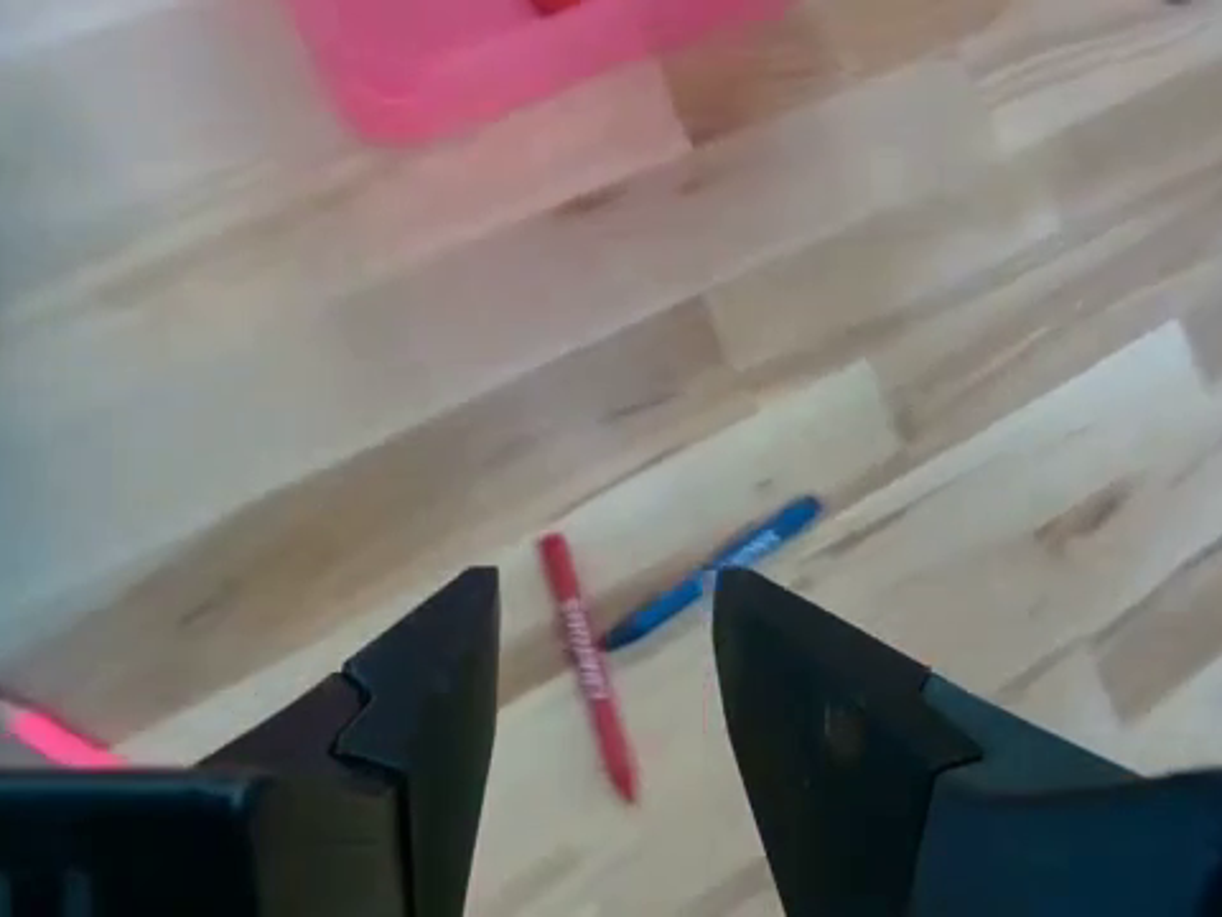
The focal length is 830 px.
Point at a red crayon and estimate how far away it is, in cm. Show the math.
Pixel: (586, 658)
Opposite edges: (549, 536), (633, 801)
Apparent span = √((633 - 549)² + (801 - 536)²) = 278 px
Real span ≈ 8.8 cm
Distance = focal length · real span / apparent span = 830 · 8.8 / 278 = 26.3 cm
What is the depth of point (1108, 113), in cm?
32.3
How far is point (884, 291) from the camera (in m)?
0.292
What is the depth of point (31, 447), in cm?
21.9
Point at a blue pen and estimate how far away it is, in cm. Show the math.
Pixel: (785, 526)
Opposite edges: (604, 646), (818, 503)
Apparent span = √((818 - 604)² + (646 - 503)²) = 257 px
Real span ≈ 8.8 cm
Distance = focal length · real span / apparent span = 830 · 8.8 / 257 = 28.4 cm
